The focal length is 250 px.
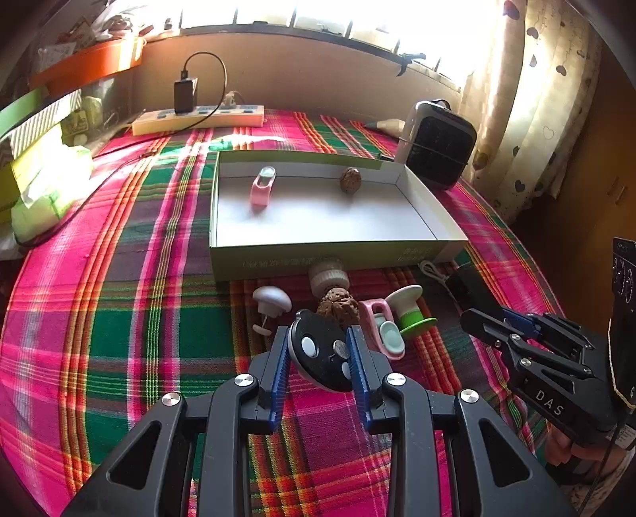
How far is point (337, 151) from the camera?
35.3 cm

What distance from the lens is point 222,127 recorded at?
1.148 ft

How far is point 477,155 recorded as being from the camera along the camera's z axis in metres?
0.441

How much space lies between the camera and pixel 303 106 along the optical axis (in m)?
0.518

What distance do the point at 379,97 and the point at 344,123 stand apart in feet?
0.553

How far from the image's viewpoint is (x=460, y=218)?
1.050 feet

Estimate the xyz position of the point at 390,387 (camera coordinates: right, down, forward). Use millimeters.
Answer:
(24, 38, 72)

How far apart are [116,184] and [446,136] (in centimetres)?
44.8

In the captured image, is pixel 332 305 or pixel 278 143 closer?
pixel 332 305

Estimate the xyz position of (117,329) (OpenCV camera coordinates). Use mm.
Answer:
(-138, 41, 123)

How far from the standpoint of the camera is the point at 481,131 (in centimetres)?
41.8

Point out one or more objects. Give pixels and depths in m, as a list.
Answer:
- white mushroom knob (272,303): 0.142 m
- walnut (350,179): 0.254 m
- black oval remote (318,350): 0.106 m
- open white box (433,232): 0.265 m
- ribbed white cap (329,276): 0.159 m
- pink clip (262,187): 0.212 m

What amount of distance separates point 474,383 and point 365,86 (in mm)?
661

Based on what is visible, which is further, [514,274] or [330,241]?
[514,274]

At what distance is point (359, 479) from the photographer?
10.3 cm

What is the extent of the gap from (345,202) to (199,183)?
16.3cm

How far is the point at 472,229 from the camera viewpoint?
309 mm

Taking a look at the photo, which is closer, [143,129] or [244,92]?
[143,129]
